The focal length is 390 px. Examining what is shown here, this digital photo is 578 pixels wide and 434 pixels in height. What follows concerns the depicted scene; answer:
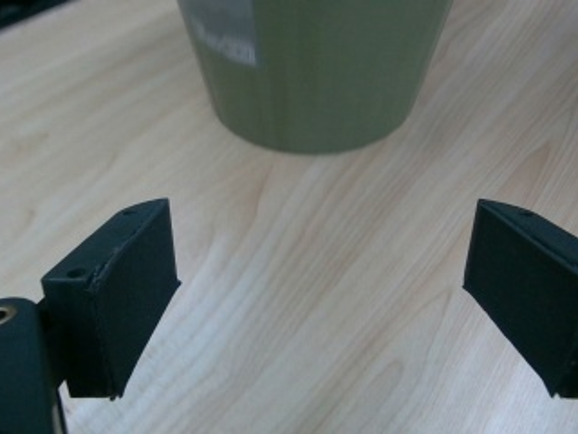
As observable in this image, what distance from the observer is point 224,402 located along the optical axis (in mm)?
179

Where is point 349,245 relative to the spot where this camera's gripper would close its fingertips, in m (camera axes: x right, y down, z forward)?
(0.025, 0.009, 0.112)

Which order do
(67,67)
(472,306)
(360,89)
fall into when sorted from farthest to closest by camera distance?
(67,67) > (360,89) > (472,306)

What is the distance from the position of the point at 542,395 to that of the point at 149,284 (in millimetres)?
183

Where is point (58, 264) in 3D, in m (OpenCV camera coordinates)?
(-0.042, 0.009, 0.071)

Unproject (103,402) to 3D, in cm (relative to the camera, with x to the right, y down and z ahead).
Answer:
(-8.6, 8.6, 18.1)

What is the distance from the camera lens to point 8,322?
0.203ft

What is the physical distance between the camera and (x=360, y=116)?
24.9 centimetres

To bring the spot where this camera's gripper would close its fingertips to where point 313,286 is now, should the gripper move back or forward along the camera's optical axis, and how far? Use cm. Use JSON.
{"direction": "forward", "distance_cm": 9.8}

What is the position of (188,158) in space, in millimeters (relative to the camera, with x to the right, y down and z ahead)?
(-70, -41, 273)

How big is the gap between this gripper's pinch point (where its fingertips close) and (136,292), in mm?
53

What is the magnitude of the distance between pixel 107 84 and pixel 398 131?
243mm

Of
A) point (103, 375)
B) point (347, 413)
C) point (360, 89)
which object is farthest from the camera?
point (360, 89)

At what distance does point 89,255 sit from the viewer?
7.4 centimetres

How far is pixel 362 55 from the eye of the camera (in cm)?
21.4

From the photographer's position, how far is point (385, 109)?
25.7cm

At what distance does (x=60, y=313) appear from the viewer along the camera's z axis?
0.067m

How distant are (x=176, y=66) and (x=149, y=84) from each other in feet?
0.105

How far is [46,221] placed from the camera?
0.244m

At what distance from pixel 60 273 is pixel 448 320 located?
0.182 m

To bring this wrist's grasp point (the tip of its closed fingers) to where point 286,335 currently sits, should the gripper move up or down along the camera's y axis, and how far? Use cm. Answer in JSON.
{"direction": "down", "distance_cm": 5.2}

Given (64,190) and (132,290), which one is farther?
(64,190)

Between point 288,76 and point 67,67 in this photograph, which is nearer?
point 288,76

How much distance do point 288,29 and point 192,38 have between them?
0.077m

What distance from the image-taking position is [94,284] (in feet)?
0.219

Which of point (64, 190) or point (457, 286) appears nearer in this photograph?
point (457, 286)

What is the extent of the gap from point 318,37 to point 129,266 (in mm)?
166
